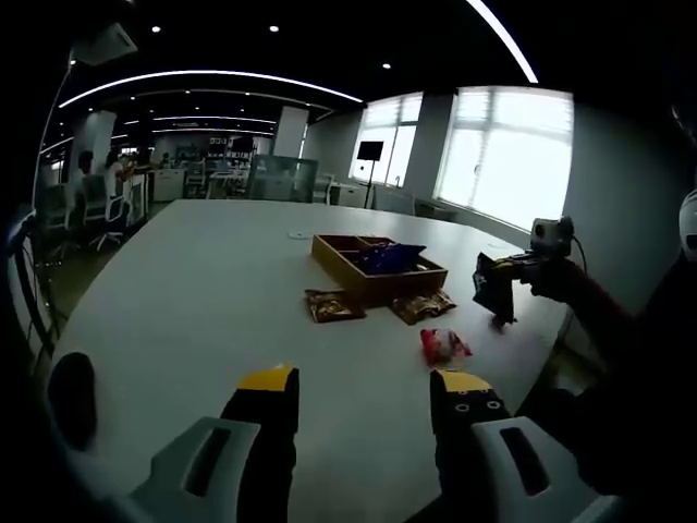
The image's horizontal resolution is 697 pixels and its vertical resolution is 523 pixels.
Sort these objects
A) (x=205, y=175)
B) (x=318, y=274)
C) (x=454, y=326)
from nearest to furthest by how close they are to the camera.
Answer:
(x=454, y=326) < (x=318, y=274) < (x=205, y=175)

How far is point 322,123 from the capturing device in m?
5.20

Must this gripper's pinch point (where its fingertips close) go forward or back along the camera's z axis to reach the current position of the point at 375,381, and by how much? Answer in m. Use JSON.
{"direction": "forward", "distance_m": 0.080}

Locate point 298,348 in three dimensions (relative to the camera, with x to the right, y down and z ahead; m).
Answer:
(-0.066, 0.088, 0.227)

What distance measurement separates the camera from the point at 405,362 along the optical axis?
23.9 centimetres

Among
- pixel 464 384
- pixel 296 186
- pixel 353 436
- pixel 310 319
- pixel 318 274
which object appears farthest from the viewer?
pixel 296 186

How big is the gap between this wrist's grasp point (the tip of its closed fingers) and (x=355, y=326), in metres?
0.17

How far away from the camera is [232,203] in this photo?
868 mm

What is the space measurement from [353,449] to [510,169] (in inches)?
109.73

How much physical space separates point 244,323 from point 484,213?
272.5cm

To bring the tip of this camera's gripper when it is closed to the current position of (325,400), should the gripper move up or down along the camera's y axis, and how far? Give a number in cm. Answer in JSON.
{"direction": "down", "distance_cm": 6.7}

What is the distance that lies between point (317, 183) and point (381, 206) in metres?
1.80

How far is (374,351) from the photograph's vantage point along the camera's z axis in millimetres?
248

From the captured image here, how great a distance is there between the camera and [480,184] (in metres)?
2.35

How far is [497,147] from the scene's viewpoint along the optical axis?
208.3cm

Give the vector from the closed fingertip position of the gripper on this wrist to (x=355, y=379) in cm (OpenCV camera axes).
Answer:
(-0.3, 6.0, 7.9)

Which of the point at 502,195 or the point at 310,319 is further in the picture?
the point at 502,195

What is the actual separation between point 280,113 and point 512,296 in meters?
5.93

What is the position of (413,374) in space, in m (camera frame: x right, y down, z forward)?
(0.056, 0.117, 0.222)

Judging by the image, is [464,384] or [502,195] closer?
[464,384]

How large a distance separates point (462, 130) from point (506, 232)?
1483mm

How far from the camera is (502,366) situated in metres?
0.25

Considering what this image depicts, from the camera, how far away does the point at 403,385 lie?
20.6 centimetres

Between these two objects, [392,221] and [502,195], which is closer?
[392,221]

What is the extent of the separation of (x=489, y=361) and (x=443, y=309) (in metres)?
0.12

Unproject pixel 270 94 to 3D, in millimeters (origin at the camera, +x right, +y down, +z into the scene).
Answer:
(-1916, -3619, 3554)

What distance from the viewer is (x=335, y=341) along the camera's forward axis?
0.824 ft
